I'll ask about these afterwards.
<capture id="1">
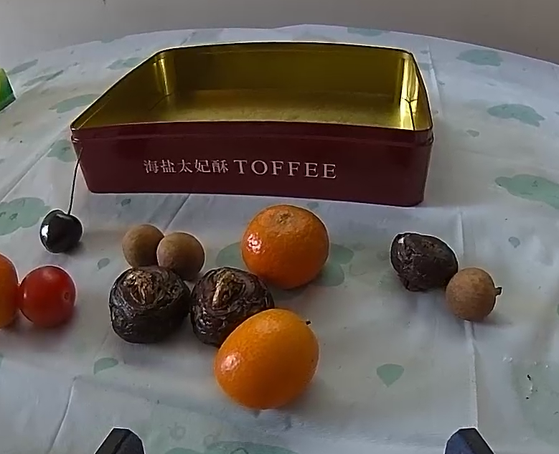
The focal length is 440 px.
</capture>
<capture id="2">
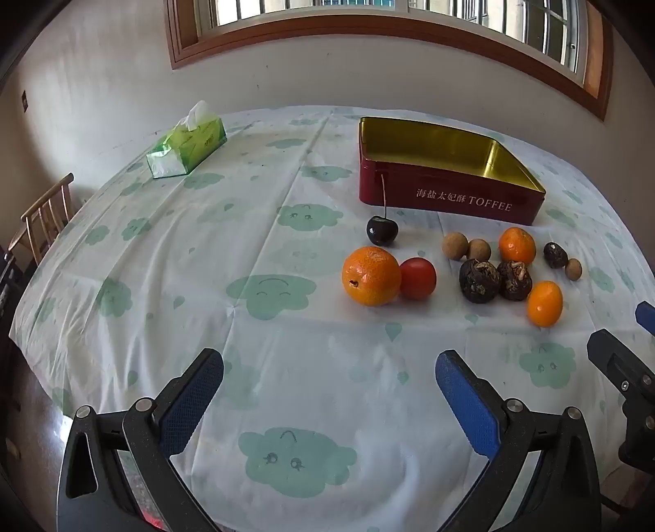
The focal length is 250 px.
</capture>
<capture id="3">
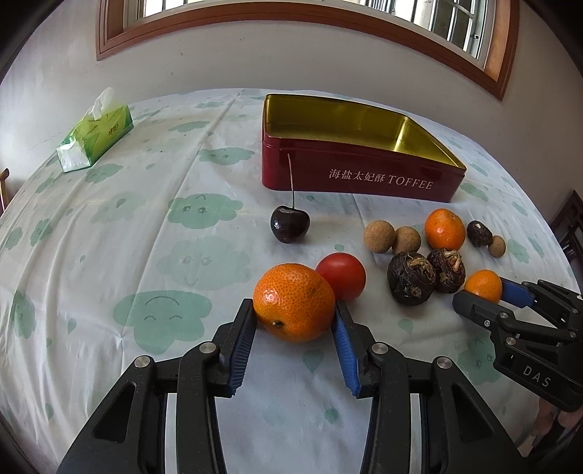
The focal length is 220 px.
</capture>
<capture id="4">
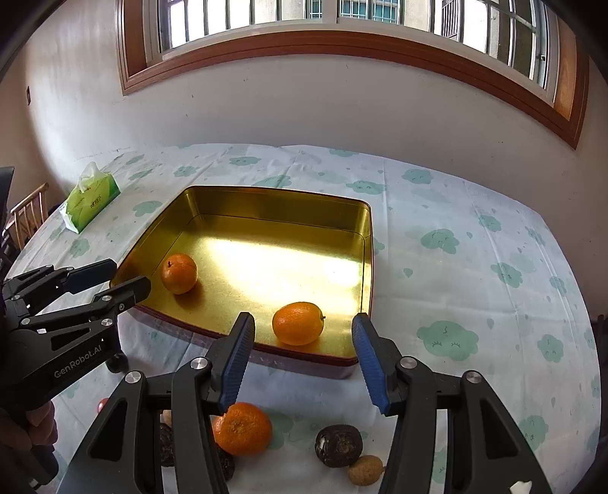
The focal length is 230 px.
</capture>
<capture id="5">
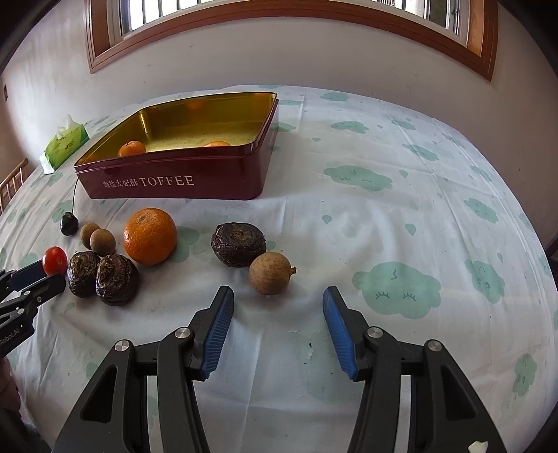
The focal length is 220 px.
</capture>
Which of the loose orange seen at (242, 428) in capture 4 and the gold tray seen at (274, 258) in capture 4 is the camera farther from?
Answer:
The gold tray
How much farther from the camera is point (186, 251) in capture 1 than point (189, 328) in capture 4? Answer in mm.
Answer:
62 millimetres
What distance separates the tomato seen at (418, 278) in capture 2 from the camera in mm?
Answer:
Approximately 171 millimetres
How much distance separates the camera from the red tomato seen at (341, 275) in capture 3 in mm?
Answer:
Approximately 122 millimetres
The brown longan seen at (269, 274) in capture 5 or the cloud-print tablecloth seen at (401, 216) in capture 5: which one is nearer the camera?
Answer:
The brown longan
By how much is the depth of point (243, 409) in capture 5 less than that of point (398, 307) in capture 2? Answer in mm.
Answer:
96 millimetres
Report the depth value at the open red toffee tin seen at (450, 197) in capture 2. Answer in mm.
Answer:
Approximately 234 millimetres
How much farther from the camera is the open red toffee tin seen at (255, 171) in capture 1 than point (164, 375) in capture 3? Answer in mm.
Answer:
203 millimetres
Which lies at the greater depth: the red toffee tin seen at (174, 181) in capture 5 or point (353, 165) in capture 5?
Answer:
Point (353, 165) in capture 5
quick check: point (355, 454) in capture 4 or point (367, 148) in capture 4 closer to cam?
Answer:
Point (355, 454) in capture 4
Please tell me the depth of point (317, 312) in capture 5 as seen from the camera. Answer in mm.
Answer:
Approximately 121 millimetres
